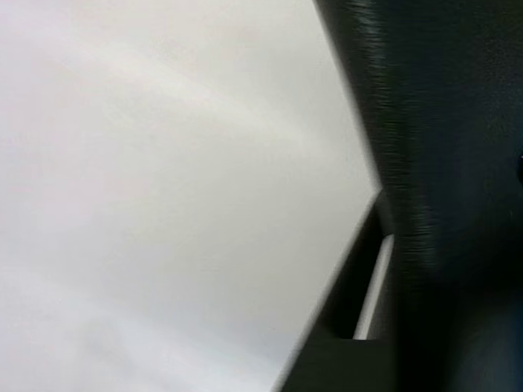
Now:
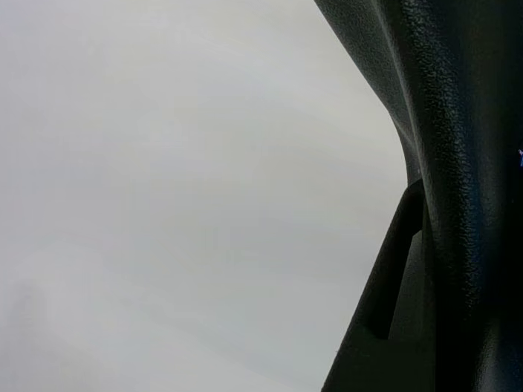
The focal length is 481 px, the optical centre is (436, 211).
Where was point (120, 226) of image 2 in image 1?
[299, 196]
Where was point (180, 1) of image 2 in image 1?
out of view
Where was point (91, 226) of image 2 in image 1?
[252, 194]
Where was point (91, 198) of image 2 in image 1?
[252, 149]
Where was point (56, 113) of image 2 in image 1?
[193, 1]
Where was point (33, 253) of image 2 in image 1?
[162, 230]
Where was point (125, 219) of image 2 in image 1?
[308, 186]
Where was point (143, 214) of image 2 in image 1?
[337, 179]
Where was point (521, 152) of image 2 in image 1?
on the gripper
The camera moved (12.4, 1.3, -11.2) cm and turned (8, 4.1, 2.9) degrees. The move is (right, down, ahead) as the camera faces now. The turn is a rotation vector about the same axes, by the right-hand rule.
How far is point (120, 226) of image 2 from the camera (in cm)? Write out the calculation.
Same point in image 1: (299, 196)
Lens distortion: small
Without the rotation = (299, 196) rotated by (-8, -4.1, -2.9) degrees = (261, 272)
Parallax in x = 261 - 120 = 141 px
Pixels from centre = 261 - 436 = -175 px
Depth = (focal length · move right - pixels from centre · move ahead) / parallax = (481 · 12.4 - (-175) · (-11.2)) / 141 = (5964.4 - 1960) / 141 = 4004.4 / 141 = 28.4 cm
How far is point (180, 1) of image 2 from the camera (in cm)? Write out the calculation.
Same point in image 1: out of view, so can't triangulate
Estimated depth ≈ 27.4 cm
